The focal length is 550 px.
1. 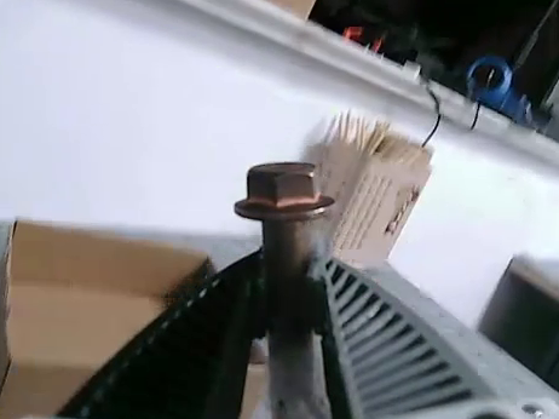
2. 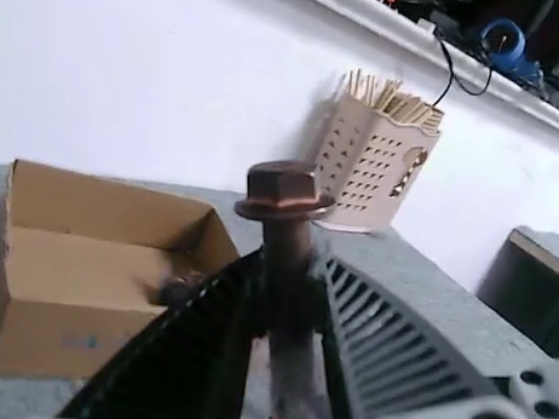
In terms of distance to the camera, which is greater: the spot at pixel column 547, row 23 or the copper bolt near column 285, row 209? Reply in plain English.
Comparing the copper bolt near column 285, row 209 and the spot at pixel column 547, row 23, the more distant object is the spot at pixel column 547, row 23.

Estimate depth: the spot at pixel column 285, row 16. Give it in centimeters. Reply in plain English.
The camera is separated from the spot at pixel column 285, row 16 by 56.5 cm.

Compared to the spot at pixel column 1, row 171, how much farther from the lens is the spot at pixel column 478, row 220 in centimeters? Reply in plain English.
Measured from the camera, the spot at pixel column 478, row 220 sits behind the spot at pixel column 1, row 171 by 58.0 cm.

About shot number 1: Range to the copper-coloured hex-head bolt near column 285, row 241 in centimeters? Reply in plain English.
Seen from the camera, the copper-coloured hex-head bolt near column 285, row 241 lies at a depth of 11.7 cm.

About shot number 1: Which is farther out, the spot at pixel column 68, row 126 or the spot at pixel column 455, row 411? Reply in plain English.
Of the pair the spot at pixel column 68, row 126 and the spot at pixel column 455, row 411, the one farther out is the spot at pixel column 68, row 126.

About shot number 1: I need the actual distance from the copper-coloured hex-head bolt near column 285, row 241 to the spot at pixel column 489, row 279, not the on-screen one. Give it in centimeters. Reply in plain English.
distance from the copper-coloured hex-head bolt near column 285, row 241 to the spot at pixel column 489, row 279 is roughly 112.5 cm

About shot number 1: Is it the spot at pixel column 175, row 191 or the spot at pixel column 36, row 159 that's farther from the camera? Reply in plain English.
Of the spot at pixel column 175, row 191 and the spot at pixel column 36, row 159, the more remote from the camera is the spot at pixel column 175, row 191.

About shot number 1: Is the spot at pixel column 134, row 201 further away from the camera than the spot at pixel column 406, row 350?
Yes.

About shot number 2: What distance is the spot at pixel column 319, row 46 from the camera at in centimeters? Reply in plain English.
The camera's distance to the spot at pixel column 319, row 46 comes out to 61.5 cm.

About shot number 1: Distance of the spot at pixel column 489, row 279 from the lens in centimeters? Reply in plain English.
In camera coordinates, the spot at pixel column 489, row 279 has a depth of 114.2 cm.

